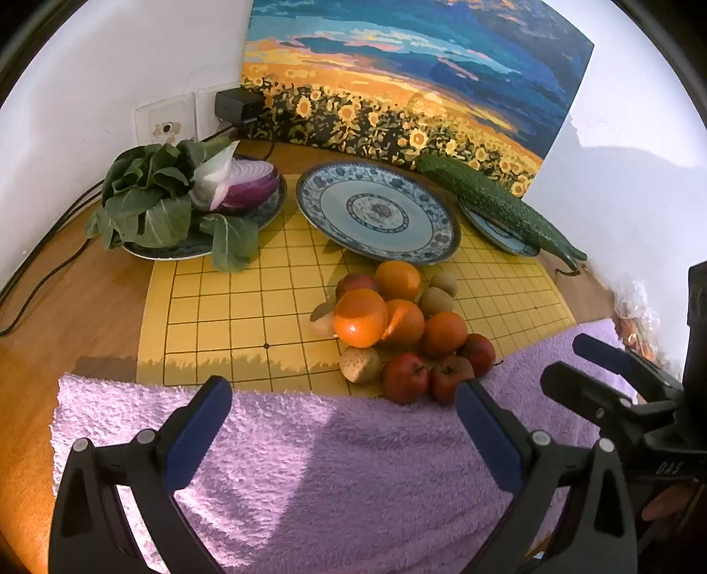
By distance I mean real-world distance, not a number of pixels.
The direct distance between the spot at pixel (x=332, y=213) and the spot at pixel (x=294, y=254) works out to 65 millimeters.
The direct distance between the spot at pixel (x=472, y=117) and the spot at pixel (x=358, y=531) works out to 477 millimeters.
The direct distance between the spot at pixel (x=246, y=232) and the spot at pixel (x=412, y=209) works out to 193 millimeters.
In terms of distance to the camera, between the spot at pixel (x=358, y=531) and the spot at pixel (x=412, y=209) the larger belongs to the spot at pixel (x=412, y=209).
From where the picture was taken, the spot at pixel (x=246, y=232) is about 193 millimeters away.
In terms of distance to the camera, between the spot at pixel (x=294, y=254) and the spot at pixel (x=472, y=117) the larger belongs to the spot at pixel (x=472, y=117).
